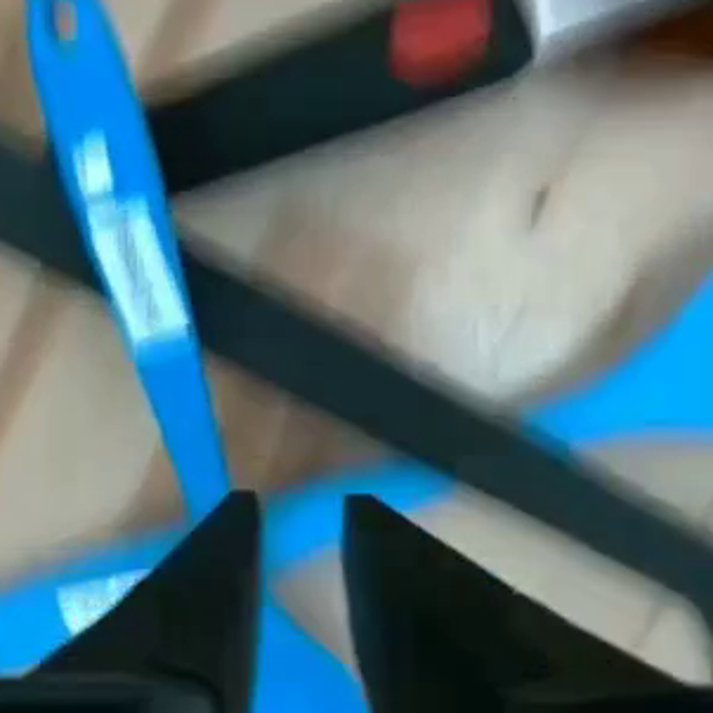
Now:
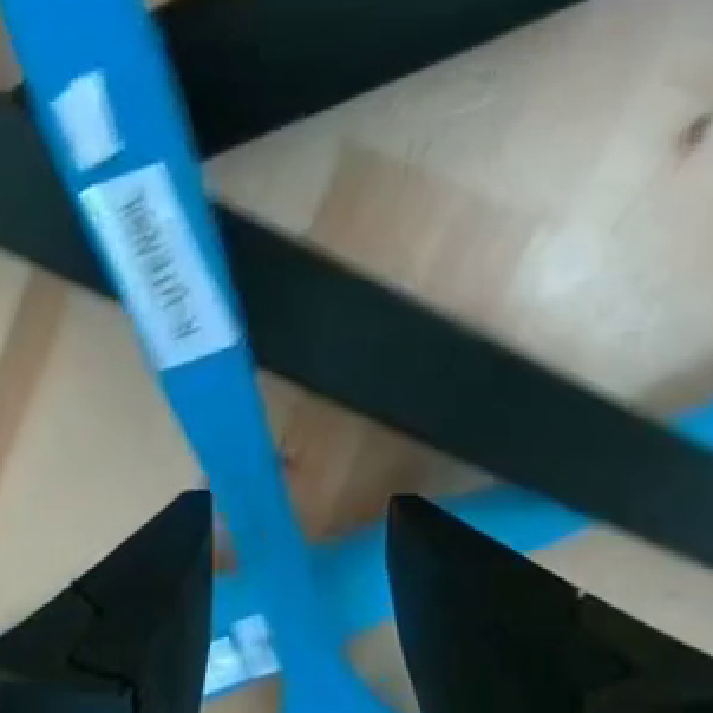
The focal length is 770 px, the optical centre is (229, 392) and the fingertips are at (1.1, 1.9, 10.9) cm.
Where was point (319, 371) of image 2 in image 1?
[253, 356]
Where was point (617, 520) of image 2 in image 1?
[475, 482]
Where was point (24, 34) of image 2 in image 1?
[55, 107]
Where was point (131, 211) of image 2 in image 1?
[117, 229]
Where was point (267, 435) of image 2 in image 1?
[212, 407]
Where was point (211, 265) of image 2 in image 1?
[173, 275]
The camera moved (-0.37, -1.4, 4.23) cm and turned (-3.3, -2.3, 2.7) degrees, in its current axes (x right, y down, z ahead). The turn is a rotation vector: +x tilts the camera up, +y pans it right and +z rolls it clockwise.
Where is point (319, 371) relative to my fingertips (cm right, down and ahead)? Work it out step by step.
In image 1: (253, 356)
Lens distortion: small
Without the rotation = (253, 356) rotated by (3.3, 2.3, -2.7) degrees = (281, 309)
Disparity in y = 309 - 371 = -62 px
Pixels from centre = 309 - 392 = -83 px
Depth = (focal length * move down - pixels from centre * move ahead) / disparity = (770 * (-1.4) - (-83) * 4.23) / (-62) = (-1078 - (-351.09)) / (-62) = -726.91 / (-62) = 11.7 cm
Right of the camera = (x - centre x) * depth / focal length = (319 - 229) * 11.7 / 770 = 1.4 cm
Down from the camera = (y - centre y) * depth / focal length = (371 - 392) * 11.7 / 770 = -0.3 cm
Offset = (right, down, depth) - fingertips = (1.4, -0.3, 11.7) - (1.1, 1.9, 10.9) = (0.3, -2.2, 0.8) cm
Would closing now pinch that exact spot? no
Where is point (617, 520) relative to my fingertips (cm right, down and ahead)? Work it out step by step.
In image 1: (475, 482)
Lens distortion: small
Without the rotation = (475, 482) rotated by (3.3, 2.3, -2.7) degrees = (511, 426)
Disparity in x = 511 - 617 = -106 px
Pixels from centre = 511 - 229 = 282 px
Depth = (focal length * move right - pixels from centre * move ahead) / disparity = (770 * (-0.37) - 282 * 4.23) / (-106) = (-284.9 - 1192.86) / (-106) = -1477.76 / (-106) = 13.9 cm
Right of the camera = (x - centre x) * depth / focal length = (617 - 229) * 13.9 / 770 = 7.0 cm
Down from the camera = (y - centre y) * depth / focal length = (520 - 392) * 13.9 / 770 = 2.3 cm
Offset = (right, down, depth) - fingertips = (7.0, 2.3, 13.9) - (1.1, 1.9, 10.9) = (5.9, 0.4, 3.0) cm
Would closing now pinch that exact spot? no
